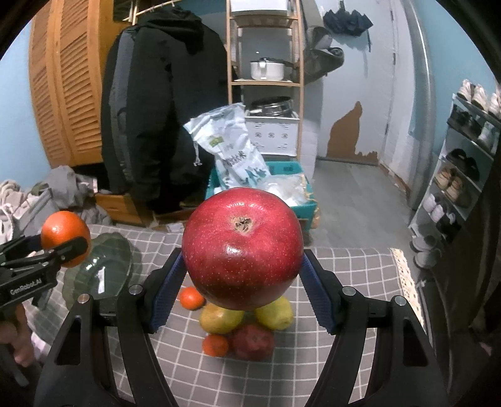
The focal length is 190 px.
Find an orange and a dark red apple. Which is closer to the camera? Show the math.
Orange: at (214, 345), depth ≈ 24.3 cm
Dark red apple: at (242, 239), depth ≈ 8.5 cm
Depths: 8.5 < 24.3
Answer: dark red apple
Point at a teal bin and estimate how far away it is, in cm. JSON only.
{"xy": [305, 212], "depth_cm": 58.2}
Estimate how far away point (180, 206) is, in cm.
98.5
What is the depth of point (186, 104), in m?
0.572
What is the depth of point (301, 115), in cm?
69.2
